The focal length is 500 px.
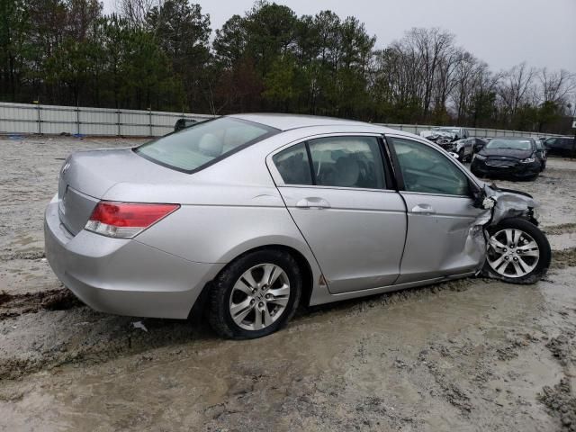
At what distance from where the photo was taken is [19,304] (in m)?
3.96

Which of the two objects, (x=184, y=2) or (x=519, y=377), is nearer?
(x=519, y=377)

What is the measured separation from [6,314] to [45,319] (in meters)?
0.33

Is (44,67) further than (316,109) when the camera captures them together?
No

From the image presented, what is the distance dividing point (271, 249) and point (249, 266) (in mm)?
192

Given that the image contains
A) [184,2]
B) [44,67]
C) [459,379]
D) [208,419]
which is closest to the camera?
[208,419]

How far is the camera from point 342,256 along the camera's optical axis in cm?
370

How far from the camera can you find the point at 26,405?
272 cm

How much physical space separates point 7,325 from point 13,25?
31816 mm

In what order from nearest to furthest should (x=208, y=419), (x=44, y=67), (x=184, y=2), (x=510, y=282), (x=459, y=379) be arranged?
(x=208, y=419) → (x=459, y=379) → (x=510, y=282) → (x=44, y=67) → (x=184, y=2)

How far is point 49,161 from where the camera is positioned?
14125 millimetres

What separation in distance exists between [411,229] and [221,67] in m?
40.8

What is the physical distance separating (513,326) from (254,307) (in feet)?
7.19

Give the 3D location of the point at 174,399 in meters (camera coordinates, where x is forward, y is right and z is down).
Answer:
(2.85, -0.65, 1.05)

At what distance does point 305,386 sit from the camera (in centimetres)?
304

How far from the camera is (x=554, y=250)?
6.66 meters

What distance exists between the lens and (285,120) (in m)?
4.05

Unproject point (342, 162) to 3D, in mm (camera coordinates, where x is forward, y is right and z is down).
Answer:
(3857, 421, -414)

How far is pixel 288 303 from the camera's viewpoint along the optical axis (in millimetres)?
3572

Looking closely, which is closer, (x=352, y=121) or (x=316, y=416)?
(x=316, y=416)

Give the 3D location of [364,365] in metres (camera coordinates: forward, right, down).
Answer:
(3.33, 0.51, 1.00)

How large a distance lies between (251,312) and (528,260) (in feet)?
10.5

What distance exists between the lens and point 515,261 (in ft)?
16.8
